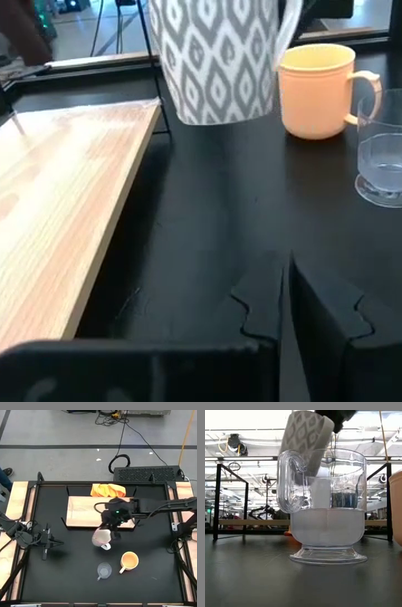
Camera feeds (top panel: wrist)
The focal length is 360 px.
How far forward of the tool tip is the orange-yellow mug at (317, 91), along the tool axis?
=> approx. 27.8 cm
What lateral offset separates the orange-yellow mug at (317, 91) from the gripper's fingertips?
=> right by 5.4 cm
